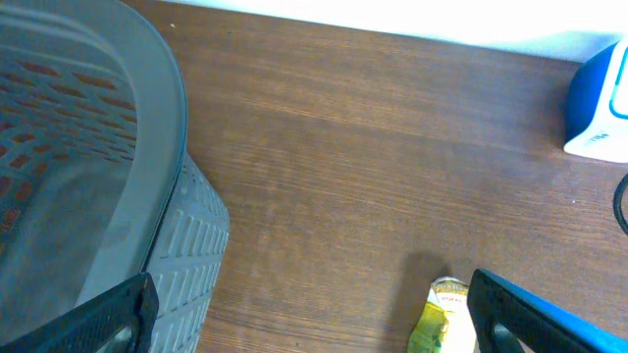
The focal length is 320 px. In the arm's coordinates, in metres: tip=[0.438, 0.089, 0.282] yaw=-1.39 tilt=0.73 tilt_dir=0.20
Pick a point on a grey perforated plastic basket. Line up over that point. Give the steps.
Grey perforated plastic basket: at (71, 40)
Spot straight below the gripper: (317, 272)
Error right in the picture ≈ -0.131 m
Error up in the picture ≈ 0.122 m
Picture right, in the arm's axes = (cos(yaw), sin(yaw)) = (cos(-1.39), sin(-1.39)) = (0.180, -0.984)
Picture up, in the arm's axes = (-sin(yaw), cos(yaw)) = (0.984, 0.180)
Move = error right * picture right + error up * picture up = -0.131 * (0.180, -0.984) + 0.122 * (0.984, 0.180) = (0.096, 0.151) m
Target = tip + move = (0.438, 0.089) + (0.096, 0.151) = (0.534, 0.240) m
Length of the move = sqrt(0.096^2 + 0.151^2) = 0.179 m
Lined up to begin with (within 0.02 m)? 0.179 >= 0.02, so no
